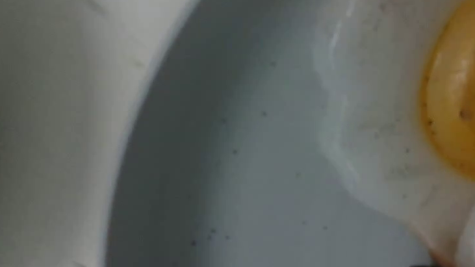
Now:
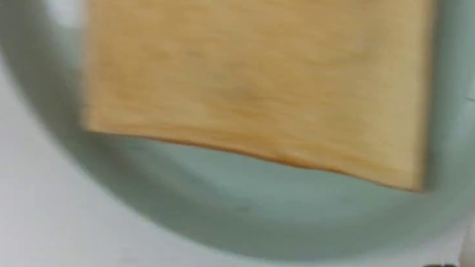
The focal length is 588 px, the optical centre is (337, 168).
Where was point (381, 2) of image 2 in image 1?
out of view
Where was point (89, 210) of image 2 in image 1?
out of view
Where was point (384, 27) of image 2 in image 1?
out of view
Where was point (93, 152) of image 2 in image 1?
out of view
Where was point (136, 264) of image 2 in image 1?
out of view
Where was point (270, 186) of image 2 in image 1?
out of view
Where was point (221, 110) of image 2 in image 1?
out of view
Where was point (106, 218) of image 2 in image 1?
out of view
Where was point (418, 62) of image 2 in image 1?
out of view
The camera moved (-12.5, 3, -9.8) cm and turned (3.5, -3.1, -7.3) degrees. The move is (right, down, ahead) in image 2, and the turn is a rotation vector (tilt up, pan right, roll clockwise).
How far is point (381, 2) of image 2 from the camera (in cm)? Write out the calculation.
In image 1: out of view, so can't triangulate
Depth by eye ≈ 19.6 cm
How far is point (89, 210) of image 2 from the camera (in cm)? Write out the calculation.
In image 1: out of view, so can't triangulate
Depth by eye ≈ 23.5 cm
